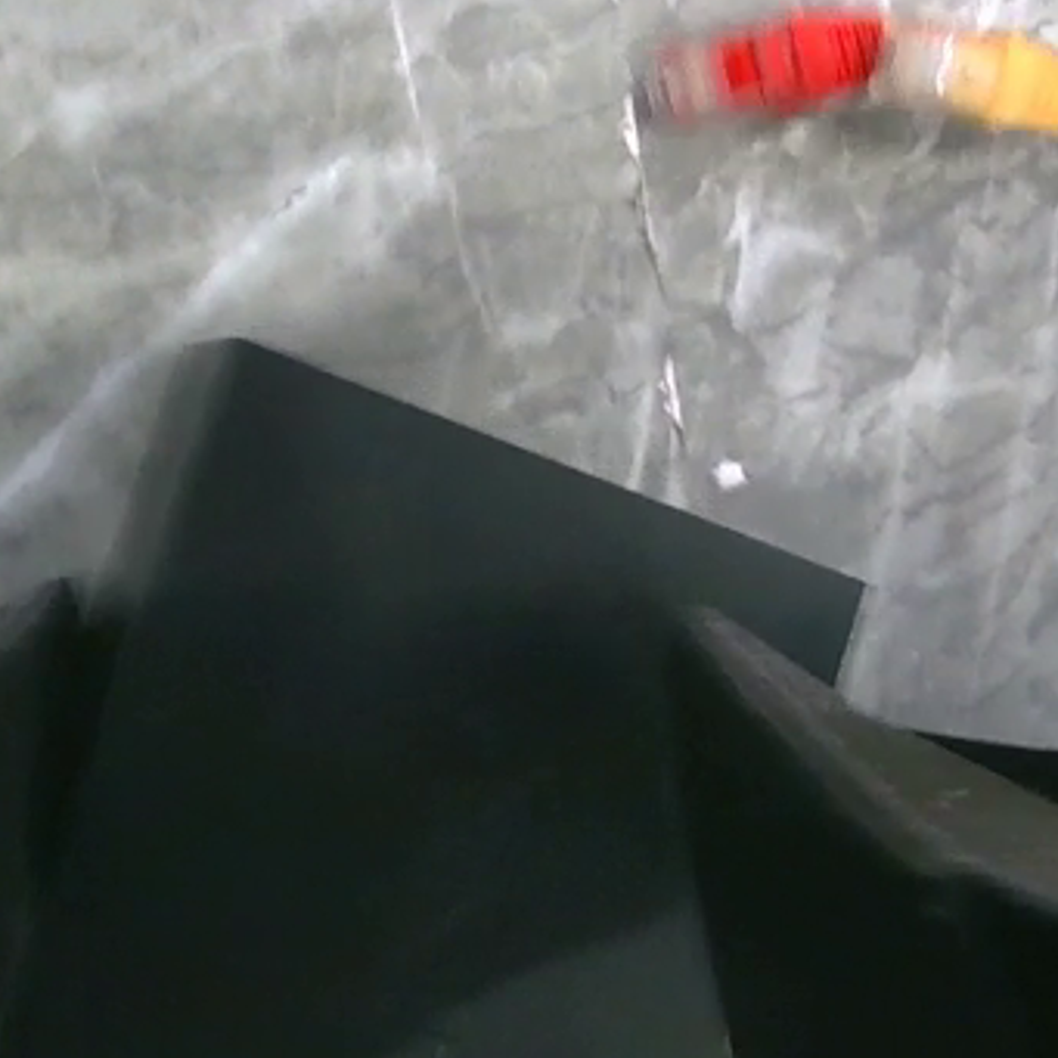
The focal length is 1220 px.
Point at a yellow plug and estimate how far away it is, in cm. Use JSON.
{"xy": [1006, 82], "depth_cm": 20.8}
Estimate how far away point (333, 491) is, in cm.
14.1
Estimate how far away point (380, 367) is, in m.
0.171
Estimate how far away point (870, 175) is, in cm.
20.4
